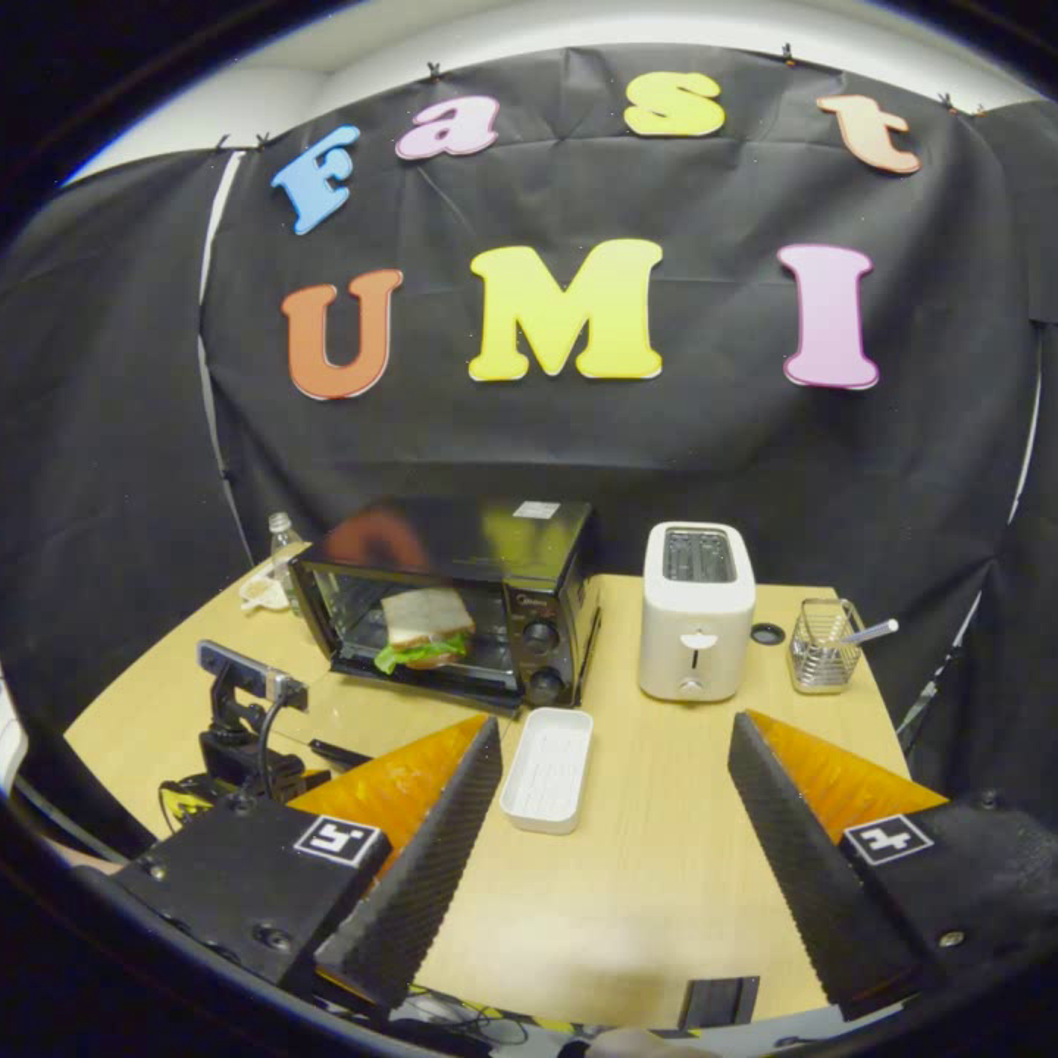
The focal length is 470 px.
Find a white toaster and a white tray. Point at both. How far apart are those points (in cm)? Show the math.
White toaster: pixel (701, 585), depth ≈ 50.2 cm
White tray: pixel (557, 729), depth ≈ 47.3 cm
Offset in the image plane ≈ 23.7 cm
Depth offset = 50.2 − 47.3 = 2.9 cm
Straight-line distance = √(offset in the image plane² + depth offset²) = √(23.7² + 2.9²) = 23.9 cm
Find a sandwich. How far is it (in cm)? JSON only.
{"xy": [426, 614], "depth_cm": 58.7}
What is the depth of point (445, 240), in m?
0.715
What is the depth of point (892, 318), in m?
0.623
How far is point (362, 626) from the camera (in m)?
0.590
